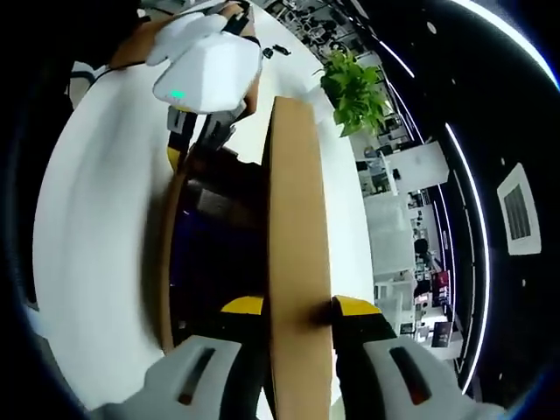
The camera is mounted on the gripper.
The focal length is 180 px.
If you measured straight from the spot at pixel (372, 332) to the spot at pixel (405, 131) with a ruler, what would you get?
Answer:
595.7 cm
What depth does the camera see the spot at pixel (245, 136) at?
Answer:
39.0 cm
distance camera the spot at pixel (405, 131)
Answer:
432.4 cm
what is distance of the spot at pixel (168, 276) to the camera
Answer:
15.5 cm
Let me check the distance from the spot at pixel (417, 188) to the spot at pixel (168, 276).
Answer:
525.5 cm
I'd like the distance from the camera to the spot at pixel (260, 89).
Answer:
47.7 cm
